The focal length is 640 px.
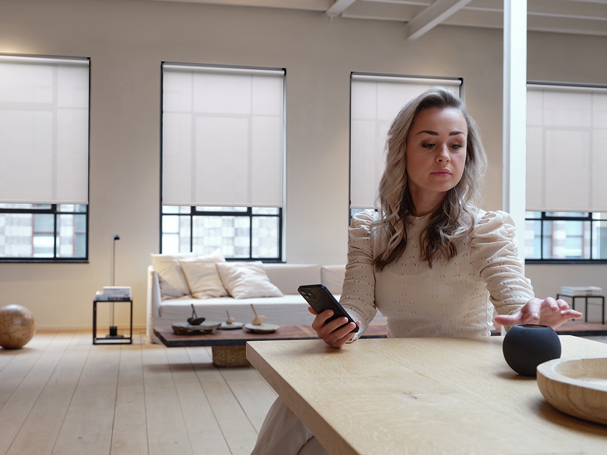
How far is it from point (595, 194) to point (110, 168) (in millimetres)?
5991

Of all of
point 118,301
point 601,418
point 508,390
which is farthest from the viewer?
point 118,301

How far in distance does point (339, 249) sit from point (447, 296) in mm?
5769

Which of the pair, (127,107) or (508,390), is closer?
(508,390)

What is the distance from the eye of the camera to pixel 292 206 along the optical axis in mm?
7413

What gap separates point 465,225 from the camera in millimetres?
1768

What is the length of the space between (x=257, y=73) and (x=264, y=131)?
665mm

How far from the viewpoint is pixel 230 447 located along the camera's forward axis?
308 centimetres

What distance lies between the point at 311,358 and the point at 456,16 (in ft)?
23.2

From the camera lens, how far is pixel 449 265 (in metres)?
1.75

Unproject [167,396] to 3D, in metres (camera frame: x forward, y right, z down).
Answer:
(4.10, -0.87, 1.08)

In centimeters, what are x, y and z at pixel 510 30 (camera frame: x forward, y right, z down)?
(437, 141, -134)

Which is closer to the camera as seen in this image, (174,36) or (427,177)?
(427,177)

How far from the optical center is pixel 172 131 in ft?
23.6

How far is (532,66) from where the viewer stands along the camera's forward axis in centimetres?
807

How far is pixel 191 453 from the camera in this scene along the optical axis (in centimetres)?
300

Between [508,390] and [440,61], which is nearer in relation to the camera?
[508,390]

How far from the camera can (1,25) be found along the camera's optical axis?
678 cm

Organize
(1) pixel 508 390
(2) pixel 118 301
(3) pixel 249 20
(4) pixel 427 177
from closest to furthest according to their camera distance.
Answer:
(1) pixel 508 390 < (4) pixel 427 177 < (2) pixel 118 301 < (3) pixel 249 20

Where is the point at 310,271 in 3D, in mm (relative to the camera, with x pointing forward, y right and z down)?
(7165, 82, 486)

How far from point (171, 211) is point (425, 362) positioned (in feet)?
20.7

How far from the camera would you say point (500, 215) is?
1.80 meters

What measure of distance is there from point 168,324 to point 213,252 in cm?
141
